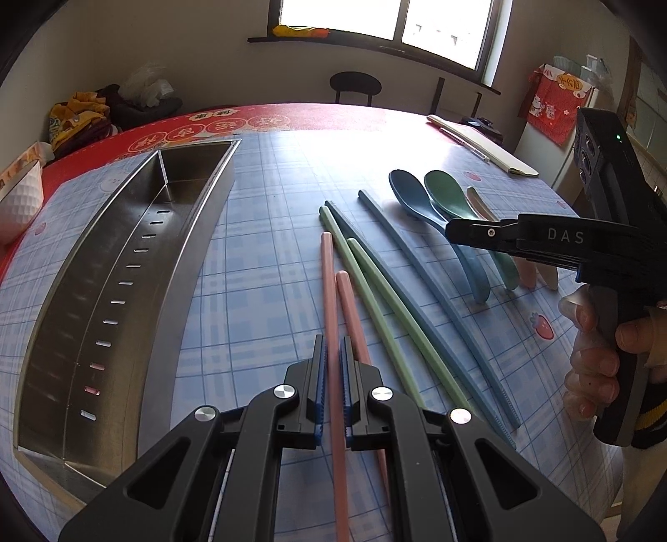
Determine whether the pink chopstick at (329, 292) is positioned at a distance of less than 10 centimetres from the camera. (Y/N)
N
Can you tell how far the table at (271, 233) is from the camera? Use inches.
7.2 inches
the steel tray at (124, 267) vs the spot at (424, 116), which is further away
the spot at (424, 116)
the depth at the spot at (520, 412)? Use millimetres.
111 millimetres
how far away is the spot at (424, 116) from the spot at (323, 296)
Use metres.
0.620 metres
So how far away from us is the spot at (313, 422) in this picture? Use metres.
0.071 metres
